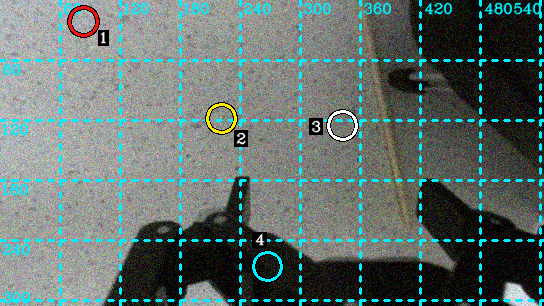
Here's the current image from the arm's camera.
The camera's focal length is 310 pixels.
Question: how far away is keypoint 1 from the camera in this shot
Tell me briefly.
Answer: In this image, the depth of keypoint 1 is roughly 15.6 cm.

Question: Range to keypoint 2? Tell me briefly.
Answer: Measured from the camera, keypoint 2 is 18.2 cm away.

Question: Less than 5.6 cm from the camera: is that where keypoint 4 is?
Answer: no

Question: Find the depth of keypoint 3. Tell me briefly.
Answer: Keypoint 3 sits 19.9 cm from the camera.

